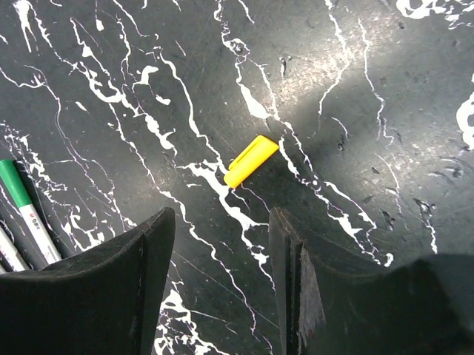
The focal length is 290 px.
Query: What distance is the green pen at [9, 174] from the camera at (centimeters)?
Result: 24.2cm.
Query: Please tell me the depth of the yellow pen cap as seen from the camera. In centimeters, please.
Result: 18.4cm.
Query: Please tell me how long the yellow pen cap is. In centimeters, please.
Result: 4.1cm.
